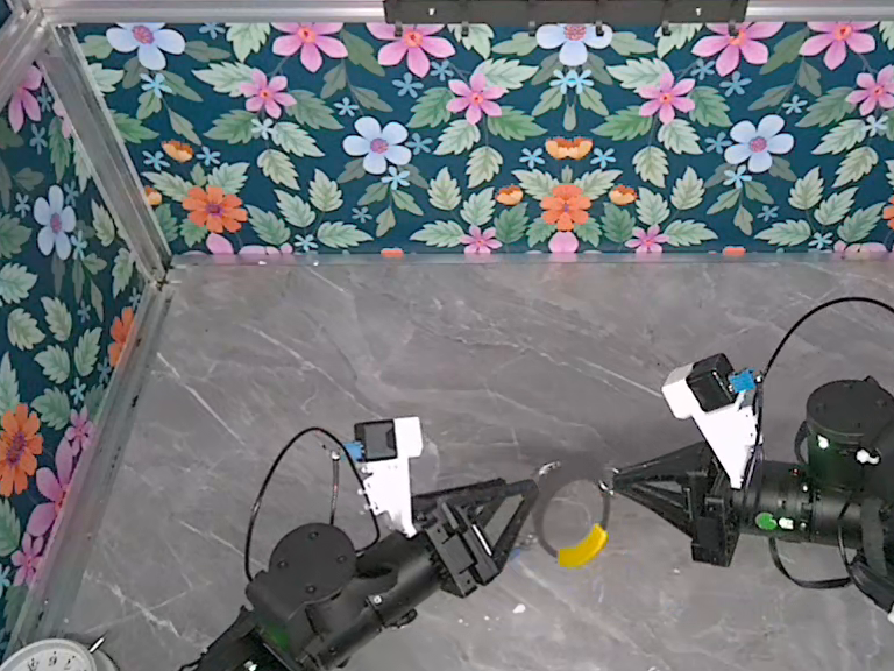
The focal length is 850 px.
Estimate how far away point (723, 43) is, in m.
1.017
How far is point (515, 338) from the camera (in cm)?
114.4
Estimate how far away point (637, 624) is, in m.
0.899
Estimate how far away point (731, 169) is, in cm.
115.9
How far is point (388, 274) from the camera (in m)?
1.217
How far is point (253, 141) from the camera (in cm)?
111.3
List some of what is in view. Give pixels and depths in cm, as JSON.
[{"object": "black hook rail", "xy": [463, 8], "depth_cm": 94.0}]
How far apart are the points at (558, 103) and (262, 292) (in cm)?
48.8
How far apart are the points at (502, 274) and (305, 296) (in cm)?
28.0
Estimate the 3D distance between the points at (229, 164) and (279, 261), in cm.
17.1
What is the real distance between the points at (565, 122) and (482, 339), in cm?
30.2
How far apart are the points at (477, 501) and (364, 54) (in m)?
0.610
